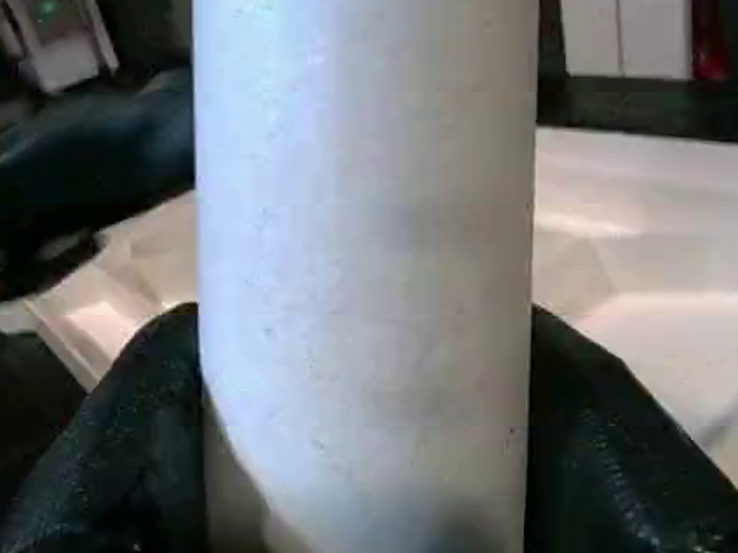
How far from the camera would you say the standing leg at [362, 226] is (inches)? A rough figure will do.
Looks like 3 in.
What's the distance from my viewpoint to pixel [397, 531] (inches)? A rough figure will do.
That's 3 in.
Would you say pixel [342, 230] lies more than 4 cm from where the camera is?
yes
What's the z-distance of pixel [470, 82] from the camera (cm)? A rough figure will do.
Its depth is about 7 cm.
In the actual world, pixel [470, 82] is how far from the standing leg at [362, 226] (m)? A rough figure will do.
It comes to 0.02 m.
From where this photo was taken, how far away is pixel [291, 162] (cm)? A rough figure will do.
Pixel [291, 162] sits about 7 cm away.
